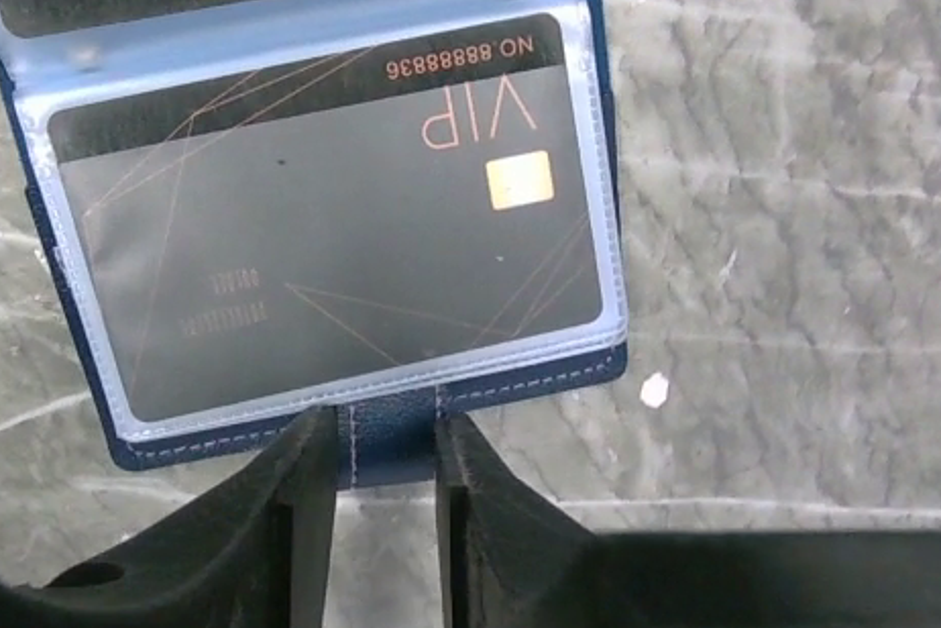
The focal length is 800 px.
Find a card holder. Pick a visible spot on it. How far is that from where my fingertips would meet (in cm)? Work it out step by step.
Where the fingertips would meet: pixel (399, 417), depth ≈ 14.9 cm
Card holder: pixel (312, 123), depth ≈ 13.0 cm
Forward = object depth - fingertip depth = 13.0 - 14.9 = -1.9 cm
Right of the fingertips ≈ -1.4 cm
Down from the fingertips ≈ -5.0 cm
Straight-line distance = sqrt(forward^2 + right^2 + down^2) = sqrt((-1.9)^2 + (-1.4)^2 + (-5.0)^2) = 5.5 cm
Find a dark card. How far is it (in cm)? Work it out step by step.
Position in the image: (316, 221)
Edge pixels: (89, 270), (581, 165)
Apparent span = sqrt((581 - 89)^2 + (270 - 165)^2) = 503 px
True span ≈ 8.5 cm
Distance from the camera = focal length * true span / apparent span = 800 * 8.5 / 503 = 13.5 cm
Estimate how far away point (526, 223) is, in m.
0.14
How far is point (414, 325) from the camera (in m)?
0.14
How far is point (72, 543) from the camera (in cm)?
16.3
